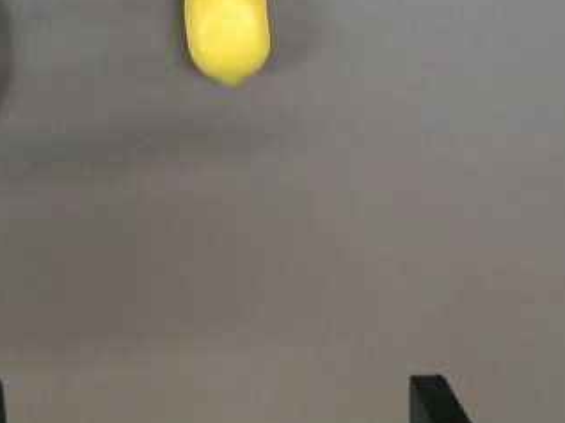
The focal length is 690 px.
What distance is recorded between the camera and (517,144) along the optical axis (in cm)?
55.1

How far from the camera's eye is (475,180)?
0.563 meters

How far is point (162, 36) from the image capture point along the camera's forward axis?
0.506 m

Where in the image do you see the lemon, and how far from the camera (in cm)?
(224, 20), 44.7 cm

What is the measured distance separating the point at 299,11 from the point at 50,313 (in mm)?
339

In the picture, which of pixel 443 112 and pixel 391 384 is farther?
pixel 391 384

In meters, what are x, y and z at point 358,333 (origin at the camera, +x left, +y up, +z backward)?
(-0.066, -0.106, -0.624)

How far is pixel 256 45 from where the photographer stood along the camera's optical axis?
46.0cm

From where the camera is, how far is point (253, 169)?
0.554m

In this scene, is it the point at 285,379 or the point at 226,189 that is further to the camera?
the point at 285,379

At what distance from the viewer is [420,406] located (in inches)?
5.70

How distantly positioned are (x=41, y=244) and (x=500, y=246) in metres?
0.385

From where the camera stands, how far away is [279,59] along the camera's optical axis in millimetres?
516

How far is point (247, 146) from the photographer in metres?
0.545

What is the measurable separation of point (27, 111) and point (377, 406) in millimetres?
407

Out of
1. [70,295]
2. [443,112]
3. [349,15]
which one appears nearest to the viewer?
[349,15]

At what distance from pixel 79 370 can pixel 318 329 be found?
0.220m

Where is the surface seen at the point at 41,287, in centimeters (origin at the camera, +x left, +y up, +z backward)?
(20.8, -6.5, -59.6)
